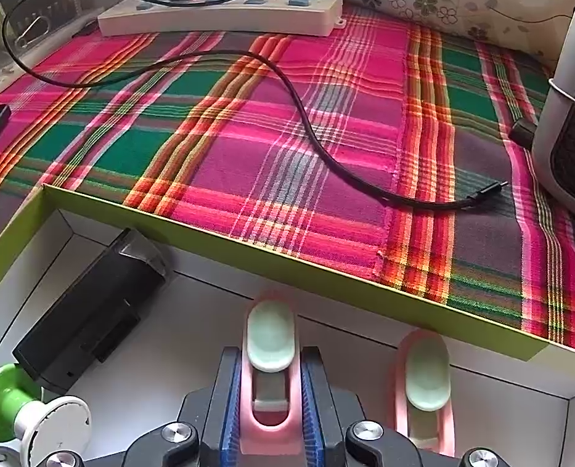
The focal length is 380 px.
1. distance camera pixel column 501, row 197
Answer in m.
approximately 0.178 m
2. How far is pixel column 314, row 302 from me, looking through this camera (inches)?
approximately 4.9 in
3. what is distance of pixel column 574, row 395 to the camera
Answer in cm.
approximately 10.4 cm
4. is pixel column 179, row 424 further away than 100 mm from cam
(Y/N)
N
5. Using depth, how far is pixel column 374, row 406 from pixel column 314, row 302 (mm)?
approximately 42 mm
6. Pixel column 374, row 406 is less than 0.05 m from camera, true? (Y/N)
N
